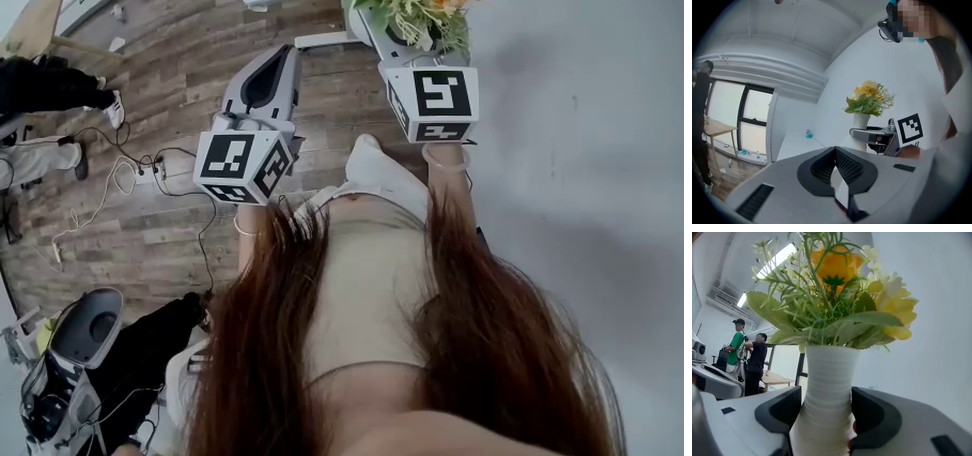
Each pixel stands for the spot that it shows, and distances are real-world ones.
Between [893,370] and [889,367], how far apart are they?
0.083 metres

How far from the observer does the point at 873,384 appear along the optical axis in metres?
1.068

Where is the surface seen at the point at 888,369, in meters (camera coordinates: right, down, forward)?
(0.791, 0.350, 1.007)

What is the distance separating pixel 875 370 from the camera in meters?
1.124

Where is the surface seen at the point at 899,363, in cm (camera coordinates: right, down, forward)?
(95.1, 25.8, 97.4)

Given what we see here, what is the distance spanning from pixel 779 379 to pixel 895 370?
6.554 feet

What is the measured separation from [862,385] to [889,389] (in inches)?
15.71

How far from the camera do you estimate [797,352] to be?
208.8cm

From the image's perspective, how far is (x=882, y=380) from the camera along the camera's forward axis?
1006mm

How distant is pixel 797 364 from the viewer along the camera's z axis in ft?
6.516

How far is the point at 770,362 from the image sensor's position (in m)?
2.440

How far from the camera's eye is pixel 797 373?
182.3cm

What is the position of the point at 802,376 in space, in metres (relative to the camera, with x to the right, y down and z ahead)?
(-0.684, 0.765, 1.802)

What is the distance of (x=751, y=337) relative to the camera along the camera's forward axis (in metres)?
2.666

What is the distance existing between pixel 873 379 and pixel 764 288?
133.14 inches

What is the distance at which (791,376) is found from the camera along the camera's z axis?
1941mm
